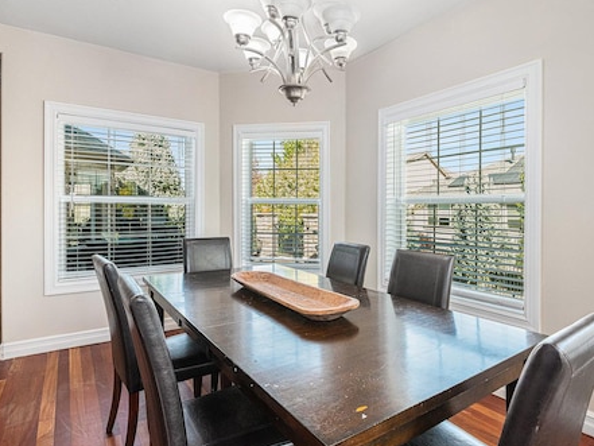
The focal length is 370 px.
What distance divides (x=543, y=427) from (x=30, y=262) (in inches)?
146

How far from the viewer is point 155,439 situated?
1.25 metres

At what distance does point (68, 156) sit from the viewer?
11.1 feet

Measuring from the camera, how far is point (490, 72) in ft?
7.77

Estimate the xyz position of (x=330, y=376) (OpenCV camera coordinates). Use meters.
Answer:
(0.10, 0.44, 1.07)

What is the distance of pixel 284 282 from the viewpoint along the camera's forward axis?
223 centimetres

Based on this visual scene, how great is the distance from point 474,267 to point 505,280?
233 mm

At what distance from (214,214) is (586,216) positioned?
3.24 meters

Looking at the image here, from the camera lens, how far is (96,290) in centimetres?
350

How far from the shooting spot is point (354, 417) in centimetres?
87

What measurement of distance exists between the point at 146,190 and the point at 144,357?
9.60 feet

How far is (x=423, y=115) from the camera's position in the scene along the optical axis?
287 cm

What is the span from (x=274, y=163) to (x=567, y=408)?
3.42 m

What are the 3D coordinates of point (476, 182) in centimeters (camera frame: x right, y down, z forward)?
(127, -29, 255)

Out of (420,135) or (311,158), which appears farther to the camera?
(311,158)

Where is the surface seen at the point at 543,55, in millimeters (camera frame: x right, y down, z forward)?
(1456, -988, 2085)

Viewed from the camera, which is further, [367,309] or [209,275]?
[209,275]

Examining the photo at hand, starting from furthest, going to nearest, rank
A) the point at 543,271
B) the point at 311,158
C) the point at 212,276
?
1. the point at 311,158
2. the point at 212,276
3. the point at 543,271

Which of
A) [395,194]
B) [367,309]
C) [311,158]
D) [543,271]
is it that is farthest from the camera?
[311,158]

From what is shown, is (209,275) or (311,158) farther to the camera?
(311,158)

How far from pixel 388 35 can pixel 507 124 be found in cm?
129

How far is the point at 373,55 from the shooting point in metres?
3.30

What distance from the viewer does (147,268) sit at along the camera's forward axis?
12.5 ft
